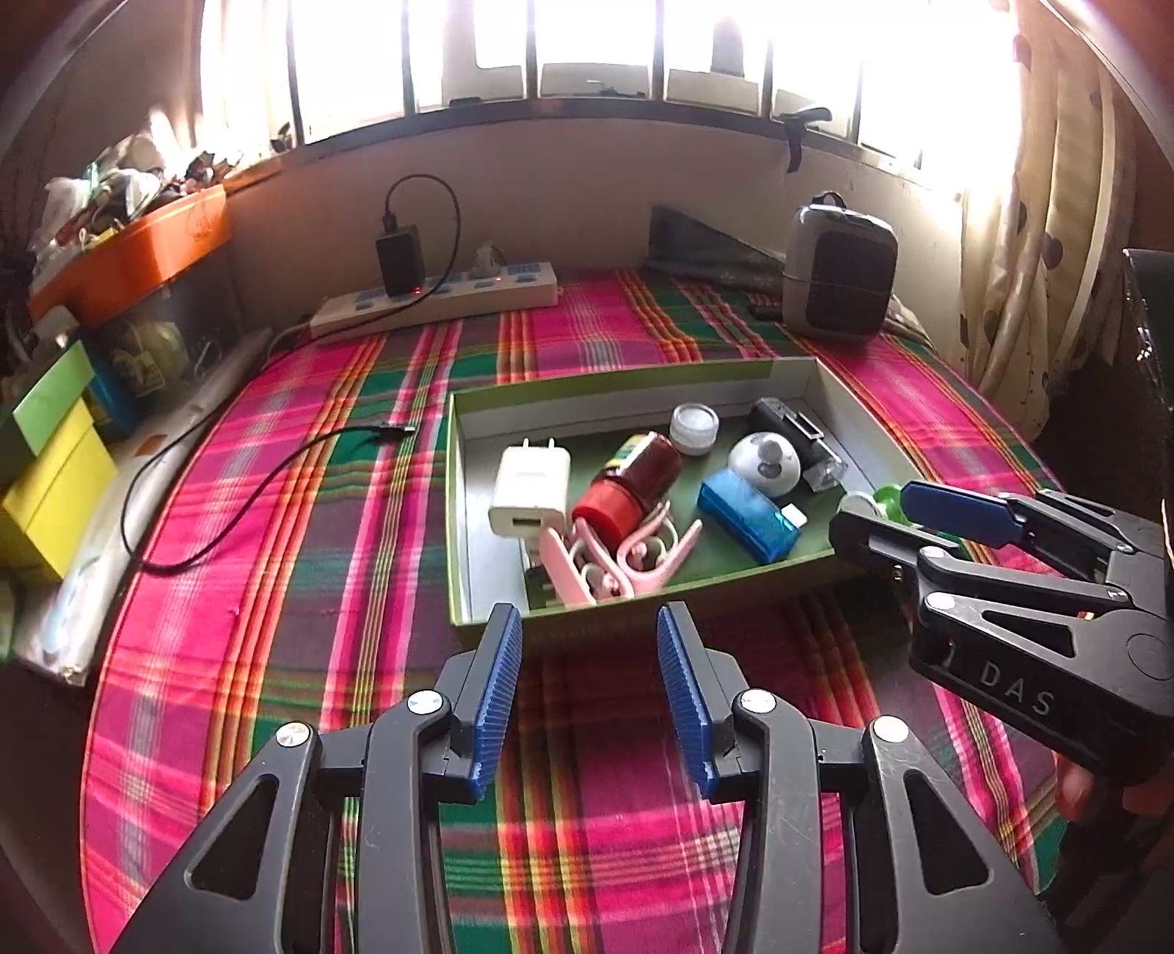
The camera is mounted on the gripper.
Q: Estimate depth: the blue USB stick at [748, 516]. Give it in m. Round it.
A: Seen from the camera, the blue USB stick at [748, 516] lies at a depth of 0.20 m.
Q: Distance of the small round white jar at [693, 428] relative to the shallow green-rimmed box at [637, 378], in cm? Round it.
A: From the shallow green-rimmed box at [637, 378] to the small round white jar at [693, 428] it is 5 cm.
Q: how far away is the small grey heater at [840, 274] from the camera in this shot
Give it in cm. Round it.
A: The range from the camera to the small grey heater at [840, 274] is 32 cm.
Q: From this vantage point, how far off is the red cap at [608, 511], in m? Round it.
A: The estimated depth of the red cap at [608, 511] from the camera is 0.19 m.
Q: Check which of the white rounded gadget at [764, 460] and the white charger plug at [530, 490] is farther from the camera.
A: Comparing the white rounded gadget at [764, 460] with the white charger plug at [530, 490], the object at greater depth is the white rounded gadget.
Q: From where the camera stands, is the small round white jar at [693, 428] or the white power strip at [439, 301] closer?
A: When the small round white jar at [693, 428] and the white power strip at [439, 301] are compared by distance to the camera, the closer is the small round white jar.
